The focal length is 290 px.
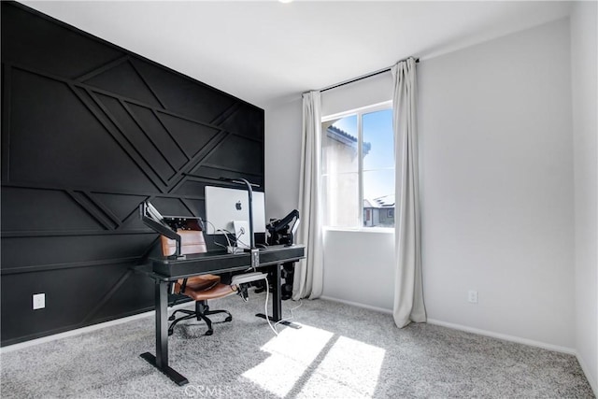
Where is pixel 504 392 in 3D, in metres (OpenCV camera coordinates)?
(1.24, 1.17, 1.73)

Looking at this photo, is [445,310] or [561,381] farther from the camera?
[445,310]

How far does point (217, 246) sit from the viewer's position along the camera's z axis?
3.77 m

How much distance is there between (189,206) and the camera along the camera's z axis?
3.47m

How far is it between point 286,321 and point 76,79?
2.95m

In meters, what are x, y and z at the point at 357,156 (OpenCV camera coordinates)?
(0.72, -0.53, 3.56)

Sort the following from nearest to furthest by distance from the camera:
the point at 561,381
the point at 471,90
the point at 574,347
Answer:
the point at 561,381, the point at 574,347, the point at 471,90

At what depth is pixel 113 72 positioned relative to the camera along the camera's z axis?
2.82 m

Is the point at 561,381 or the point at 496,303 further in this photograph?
the point at 496,303

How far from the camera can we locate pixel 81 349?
2.24 metres

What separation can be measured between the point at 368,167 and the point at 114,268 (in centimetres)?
291

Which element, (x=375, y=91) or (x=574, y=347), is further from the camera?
(x=375, y=91)

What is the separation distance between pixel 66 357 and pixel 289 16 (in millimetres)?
3152

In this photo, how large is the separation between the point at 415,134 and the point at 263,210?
5.68 feet

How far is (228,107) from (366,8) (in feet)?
7.57

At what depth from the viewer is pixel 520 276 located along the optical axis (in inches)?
94.9

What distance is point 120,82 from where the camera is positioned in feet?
9.41

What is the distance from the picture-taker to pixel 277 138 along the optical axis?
14.2 ft

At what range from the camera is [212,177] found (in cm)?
373

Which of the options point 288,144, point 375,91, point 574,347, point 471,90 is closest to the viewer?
point 574,347

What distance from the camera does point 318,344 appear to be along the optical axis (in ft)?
7.83

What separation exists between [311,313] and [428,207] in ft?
5.46

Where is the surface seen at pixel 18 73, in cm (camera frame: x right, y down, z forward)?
(-221, -99, 227)
